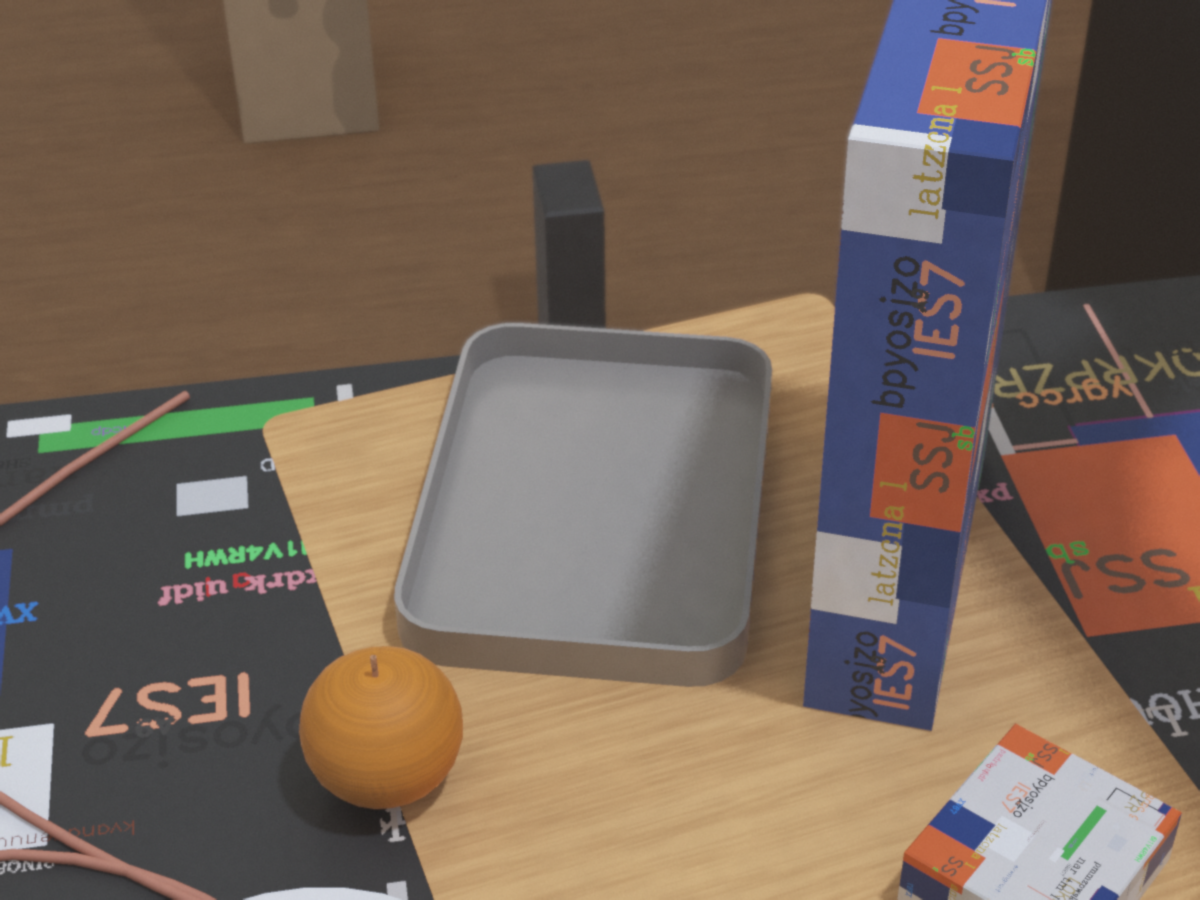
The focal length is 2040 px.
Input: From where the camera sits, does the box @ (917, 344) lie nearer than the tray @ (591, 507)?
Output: Yes.
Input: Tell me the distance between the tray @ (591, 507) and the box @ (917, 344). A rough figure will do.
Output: Approximately 26 centimetres.
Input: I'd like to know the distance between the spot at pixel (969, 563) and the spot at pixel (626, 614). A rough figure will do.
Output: Approximately 16 centimetres.
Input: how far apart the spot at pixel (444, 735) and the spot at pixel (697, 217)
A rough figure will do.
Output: Approximately 204 centimetres.
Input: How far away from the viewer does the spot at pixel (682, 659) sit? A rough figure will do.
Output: Approximately 85 centimetres.
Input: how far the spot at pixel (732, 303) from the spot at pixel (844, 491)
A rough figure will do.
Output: Approximately 187 centimetres.
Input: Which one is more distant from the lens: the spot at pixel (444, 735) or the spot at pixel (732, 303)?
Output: The spot at pixel (732, 303).
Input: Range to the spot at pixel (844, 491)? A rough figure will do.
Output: Approximately 77 centimetres.
